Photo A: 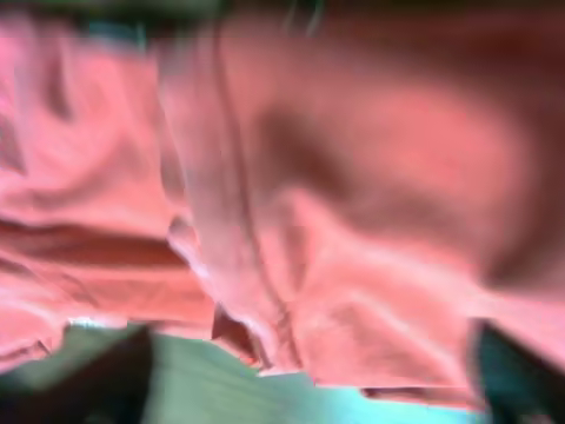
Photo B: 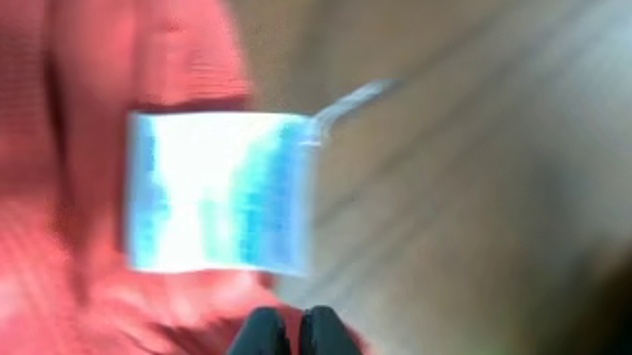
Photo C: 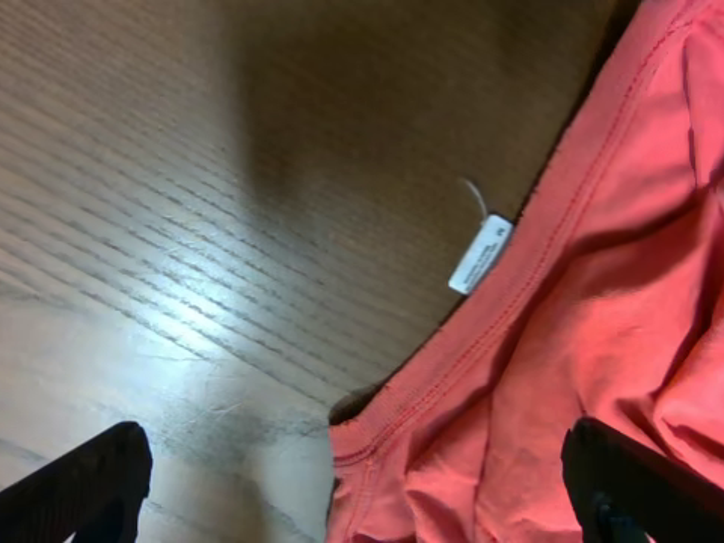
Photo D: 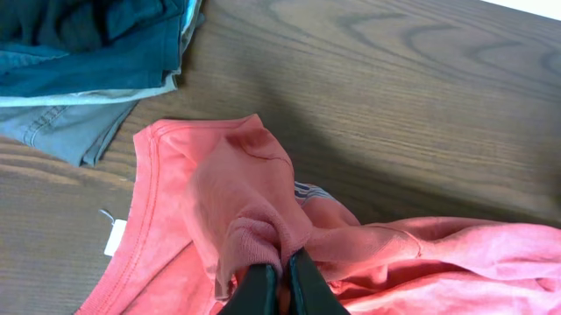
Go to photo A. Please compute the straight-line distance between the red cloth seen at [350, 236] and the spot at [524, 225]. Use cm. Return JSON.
{"value_cm": 6.4}
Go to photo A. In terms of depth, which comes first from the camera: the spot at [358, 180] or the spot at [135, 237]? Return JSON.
{"value": "spot at [358, 180]"}
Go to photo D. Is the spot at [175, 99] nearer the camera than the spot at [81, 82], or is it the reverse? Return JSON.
{"value": "spot at [81, 82]"}
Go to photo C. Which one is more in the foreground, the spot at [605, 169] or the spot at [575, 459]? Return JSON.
{"value": "spot at [575, 459]"}
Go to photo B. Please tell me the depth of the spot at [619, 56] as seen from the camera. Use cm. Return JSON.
{"value_cm": 28.4}
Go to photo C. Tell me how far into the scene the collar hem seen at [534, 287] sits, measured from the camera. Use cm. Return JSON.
{"value_cm": 18.9}
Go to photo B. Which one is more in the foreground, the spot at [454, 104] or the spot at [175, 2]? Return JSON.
{"value": "spot at [175, 2]"}
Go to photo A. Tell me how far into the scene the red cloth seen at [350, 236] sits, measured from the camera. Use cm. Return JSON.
{"value_cm": 15.2}
